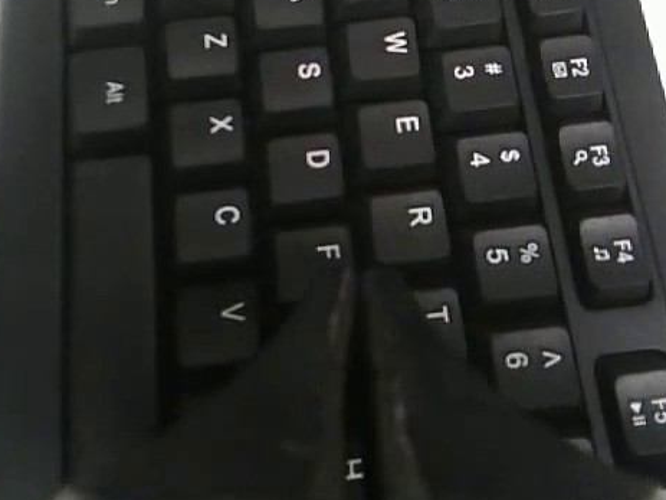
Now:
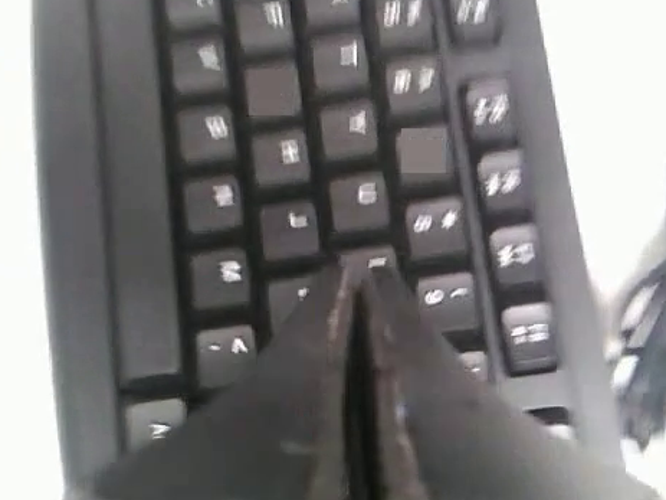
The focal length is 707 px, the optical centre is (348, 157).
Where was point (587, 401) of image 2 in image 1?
out of view
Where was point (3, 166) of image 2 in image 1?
out of view
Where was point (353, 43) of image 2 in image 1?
[444, 293]
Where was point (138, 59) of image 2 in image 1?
[127, 308]
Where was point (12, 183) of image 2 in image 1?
out of view
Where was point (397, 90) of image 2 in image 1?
[513, 370]
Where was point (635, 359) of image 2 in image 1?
out of view
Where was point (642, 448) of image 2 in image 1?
out of view
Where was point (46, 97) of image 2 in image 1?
out of view
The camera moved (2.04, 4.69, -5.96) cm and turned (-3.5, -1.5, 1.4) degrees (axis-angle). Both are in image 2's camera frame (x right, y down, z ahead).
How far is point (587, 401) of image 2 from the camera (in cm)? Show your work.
Match in image 1: out of view, so can't triangulate
Depth by eye: about 17.5 cm
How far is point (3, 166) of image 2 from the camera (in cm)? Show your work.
Match in image 1: out of view, so can't triangulate
Depth by eye: about 20.5 cm
